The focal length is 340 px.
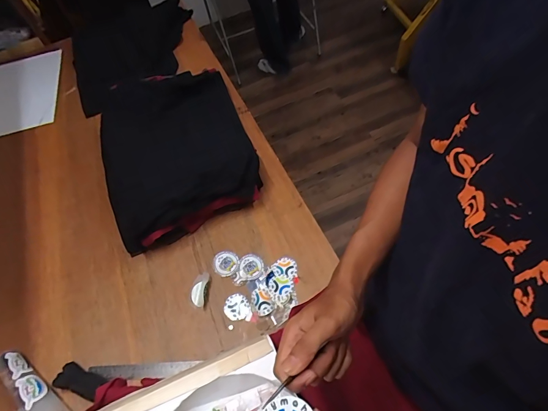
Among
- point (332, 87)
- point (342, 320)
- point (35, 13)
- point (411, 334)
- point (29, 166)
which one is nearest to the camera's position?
point (342, 320)

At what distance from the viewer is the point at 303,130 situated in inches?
81.45

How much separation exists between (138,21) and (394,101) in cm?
150.8

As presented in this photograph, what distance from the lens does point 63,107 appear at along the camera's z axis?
1.150m

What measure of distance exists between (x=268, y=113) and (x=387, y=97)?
0.740m

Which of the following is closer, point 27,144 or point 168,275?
point 168,275

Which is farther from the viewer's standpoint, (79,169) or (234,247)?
(79,169)

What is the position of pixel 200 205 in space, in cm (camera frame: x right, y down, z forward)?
(-17.0, 0.1, 79.4)

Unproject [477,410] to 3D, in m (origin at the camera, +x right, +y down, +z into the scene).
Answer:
(0.231, 0.232, 0.389)

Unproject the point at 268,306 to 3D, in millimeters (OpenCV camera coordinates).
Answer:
(-11, 213, 724)

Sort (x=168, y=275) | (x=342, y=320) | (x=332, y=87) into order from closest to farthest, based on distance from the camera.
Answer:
(x=342, y=320) → (x=168, y=275) → (x=332, y=87)

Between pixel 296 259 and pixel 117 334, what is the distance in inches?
16.33

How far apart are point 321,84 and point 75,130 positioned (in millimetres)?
1613

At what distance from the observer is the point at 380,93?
217.1 cm

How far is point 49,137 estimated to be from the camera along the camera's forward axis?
106.8cm

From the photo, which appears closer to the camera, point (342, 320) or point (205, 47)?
point (342, 320)

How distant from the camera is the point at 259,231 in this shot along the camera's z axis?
84.0 centimetres

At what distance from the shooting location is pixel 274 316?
2.369ft

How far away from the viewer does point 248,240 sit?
0.827 m

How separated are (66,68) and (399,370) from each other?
141.1 cm

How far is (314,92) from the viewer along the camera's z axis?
2237 mm

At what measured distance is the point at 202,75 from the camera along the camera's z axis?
1.047 meters

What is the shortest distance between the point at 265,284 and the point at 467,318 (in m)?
0.477
